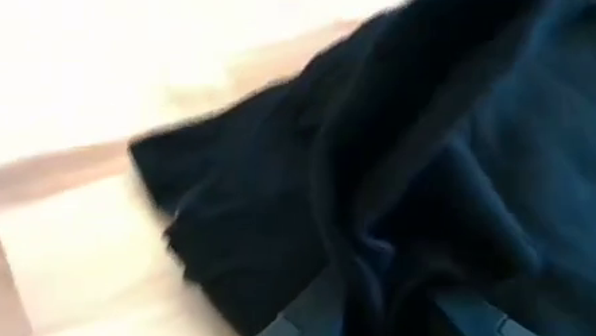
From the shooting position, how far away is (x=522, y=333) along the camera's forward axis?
2.46 inches

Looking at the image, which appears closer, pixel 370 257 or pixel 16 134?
pixel 370 257

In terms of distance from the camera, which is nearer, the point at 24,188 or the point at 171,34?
the point at 24,188

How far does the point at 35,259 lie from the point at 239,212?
0.213ft

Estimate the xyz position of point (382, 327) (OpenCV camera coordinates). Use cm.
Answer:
(1.6, 3.0, 8.0)

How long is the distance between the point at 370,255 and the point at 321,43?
0.547 feet

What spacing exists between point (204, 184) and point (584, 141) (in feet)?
0.598

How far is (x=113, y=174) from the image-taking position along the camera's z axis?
6.45 inches

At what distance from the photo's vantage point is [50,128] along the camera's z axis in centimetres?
17.2

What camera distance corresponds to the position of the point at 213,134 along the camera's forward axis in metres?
0.176

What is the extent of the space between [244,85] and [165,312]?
108 millimetres

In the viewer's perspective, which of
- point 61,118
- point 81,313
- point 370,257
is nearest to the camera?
point 370,257

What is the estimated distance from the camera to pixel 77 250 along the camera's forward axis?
0.144 metres

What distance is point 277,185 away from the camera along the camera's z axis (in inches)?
6.03

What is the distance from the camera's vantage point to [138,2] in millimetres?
229

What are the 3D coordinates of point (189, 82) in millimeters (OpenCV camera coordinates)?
(-47, -37, 199)

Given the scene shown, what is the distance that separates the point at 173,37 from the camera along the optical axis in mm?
216

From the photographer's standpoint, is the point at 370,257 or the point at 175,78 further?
the point at 175,78

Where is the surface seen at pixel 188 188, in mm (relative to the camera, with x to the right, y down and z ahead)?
(-40, 8, 161)

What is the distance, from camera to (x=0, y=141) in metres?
0.165

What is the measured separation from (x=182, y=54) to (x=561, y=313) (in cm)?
19.3

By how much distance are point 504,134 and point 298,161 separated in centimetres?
10.4

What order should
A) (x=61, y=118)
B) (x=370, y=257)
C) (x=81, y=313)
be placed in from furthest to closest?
(x=61, y=118), (x=81, y=313), (x=370, y=257)
